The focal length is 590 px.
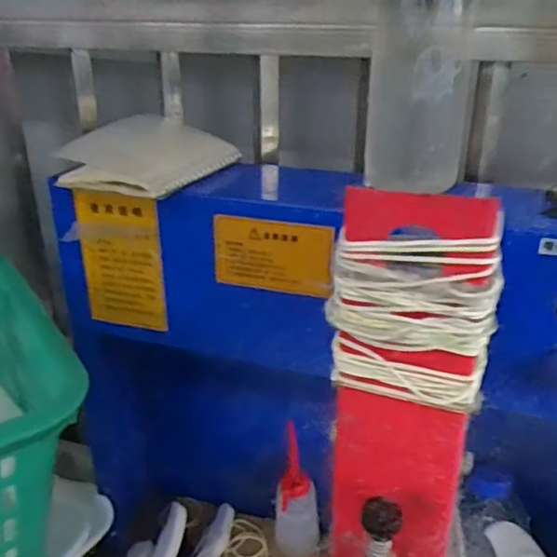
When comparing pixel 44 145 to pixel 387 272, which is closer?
pixel 387 272

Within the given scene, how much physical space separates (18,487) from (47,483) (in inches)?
1.13

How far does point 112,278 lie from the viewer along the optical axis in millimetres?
534

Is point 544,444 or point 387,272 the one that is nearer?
point 387,272

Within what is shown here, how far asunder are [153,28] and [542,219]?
0.39 metres

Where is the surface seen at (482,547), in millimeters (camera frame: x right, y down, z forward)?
(193, 254, 556)

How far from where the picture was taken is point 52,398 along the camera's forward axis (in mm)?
379

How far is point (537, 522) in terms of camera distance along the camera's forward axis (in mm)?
572

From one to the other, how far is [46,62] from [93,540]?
1.765 ft

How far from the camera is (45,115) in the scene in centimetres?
70.0

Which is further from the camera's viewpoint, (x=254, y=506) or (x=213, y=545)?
(x=254, y=506)

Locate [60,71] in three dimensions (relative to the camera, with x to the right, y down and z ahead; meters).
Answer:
(-0.264, -0.250, 0.710)

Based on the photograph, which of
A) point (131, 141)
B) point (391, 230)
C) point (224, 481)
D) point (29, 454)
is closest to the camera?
point (391, 230)

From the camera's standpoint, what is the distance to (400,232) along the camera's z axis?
0.763ft

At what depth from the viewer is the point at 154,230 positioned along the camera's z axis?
1.670ft

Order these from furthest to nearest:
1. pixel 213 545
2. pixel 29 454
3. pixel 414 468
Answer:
1. pixel 213 545
2. pixel 29 454
3. pixel 414 468

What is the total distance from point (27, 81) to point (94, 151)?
0.884 ft

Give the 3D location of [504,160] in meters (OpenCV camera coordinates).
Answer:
(0.234, -0.122, 0.611)

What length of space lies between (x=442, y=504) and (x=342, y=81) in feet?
1.58

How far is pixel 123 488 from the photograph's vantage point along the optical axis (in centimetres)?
66.5

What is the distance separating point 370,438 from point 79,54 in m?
0.50

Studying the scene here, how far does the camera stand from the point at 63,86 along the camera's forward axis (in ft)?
2.36

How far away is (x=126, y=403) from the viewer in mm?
649
